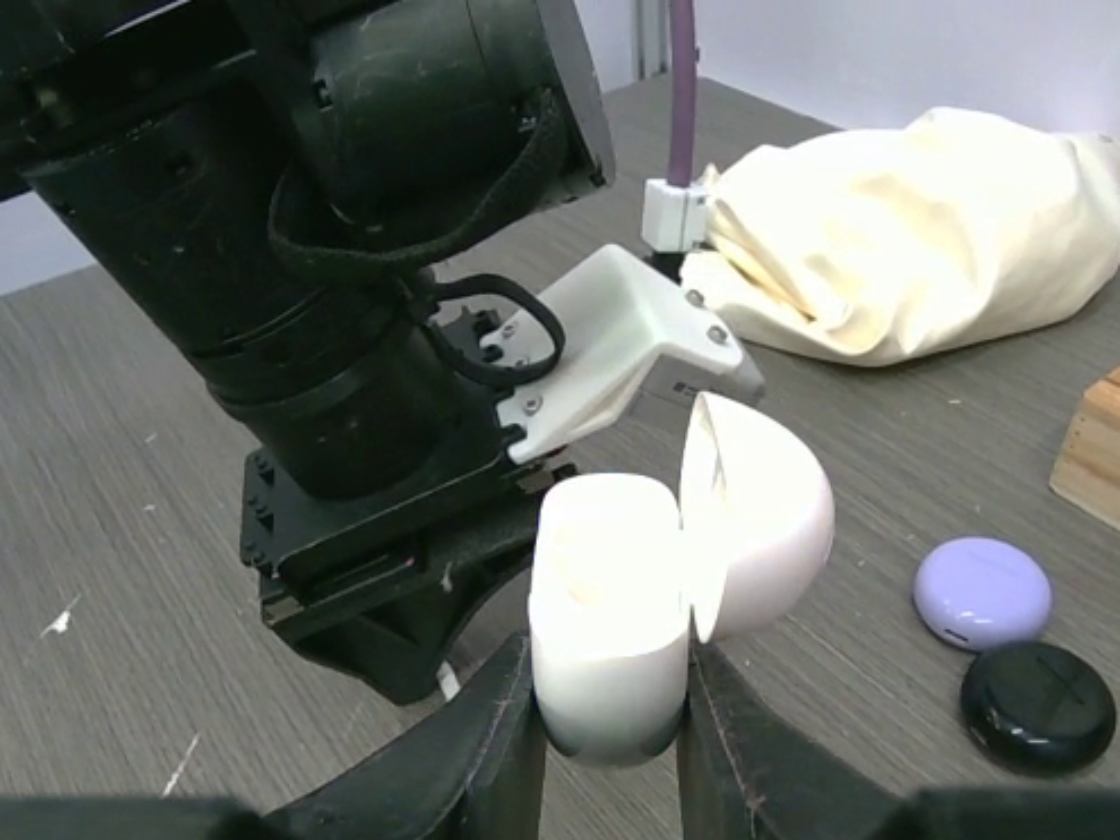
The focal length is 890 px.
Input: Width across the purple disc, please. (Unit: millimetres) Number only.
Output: 48
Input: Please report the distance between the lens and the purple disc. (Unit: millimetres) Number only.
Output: 325
